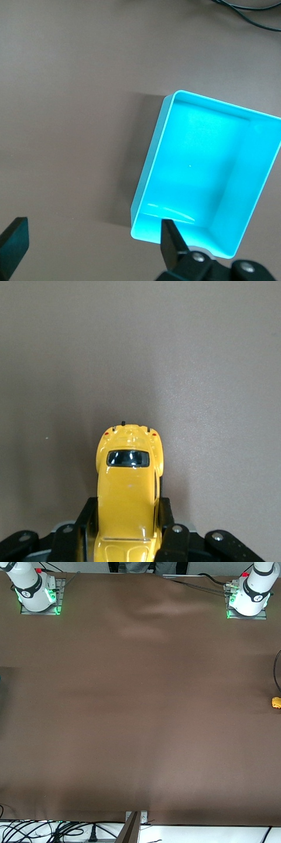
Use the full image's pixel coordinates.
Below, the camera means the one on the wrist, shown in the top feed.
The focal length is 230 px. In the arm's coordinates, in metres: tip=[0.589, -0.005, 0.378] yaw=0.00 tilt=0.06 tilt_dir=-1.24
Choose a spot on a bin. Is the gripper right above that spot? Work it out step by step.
Bin: pixel (259, 182)
Where the gripper would land: (102, 139)
Offset right in the picture ~ 0.328 m
Offset up in the picture ~ -0.081 m
Picture right, in the arm's axes = (cos(yaw), sin(yaw)) = (cos(0.00), sin(0.00)) = (1.000, 0.000)
Picture up, in the arm's axes = (-sin(yaw), cos(yaw)) = (0.000, 1.000)
Move = offset right * picture right + offset up * picture up = 0.328 * (1.000, 0.000) + (-0.081) * (0.000, 1.000) = (0.328, -0.081) m
New position = tip + move = (0.589, -0.005) + (0.328, -0.081) = (0.917, -0.086) m
Distance to move = sqrt(0.328**2 + (-0.081)**2) = 0.338 m
Lined up (within 0.02 m)? 0.338 >= 0.02, so no
